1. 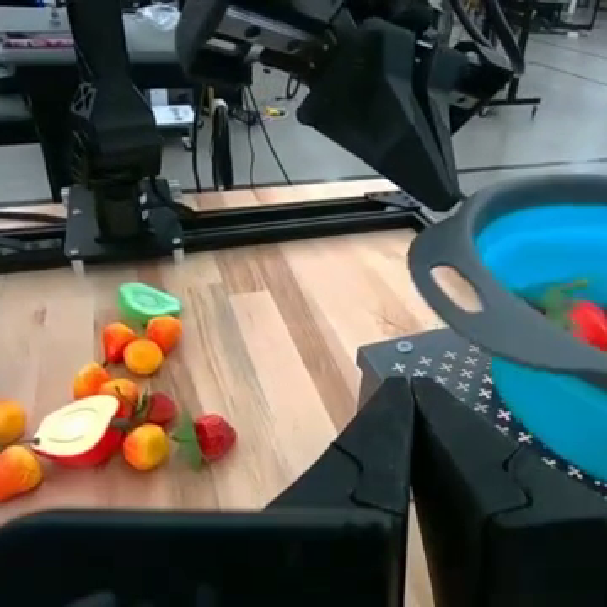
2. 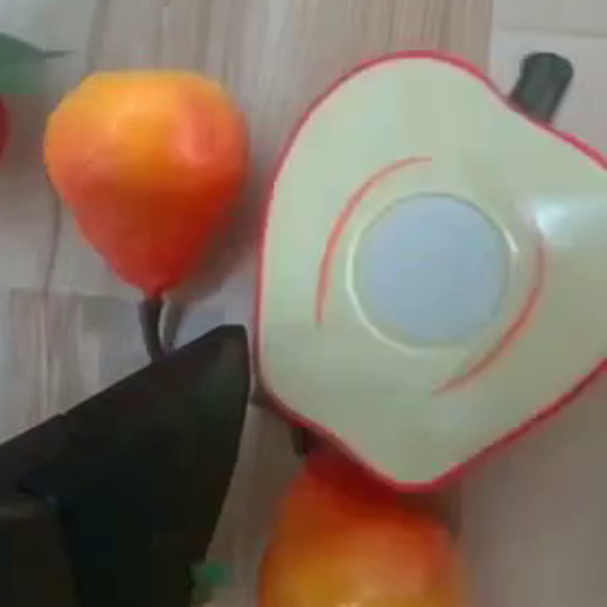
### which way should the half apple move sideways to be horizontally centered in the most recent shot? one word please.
left

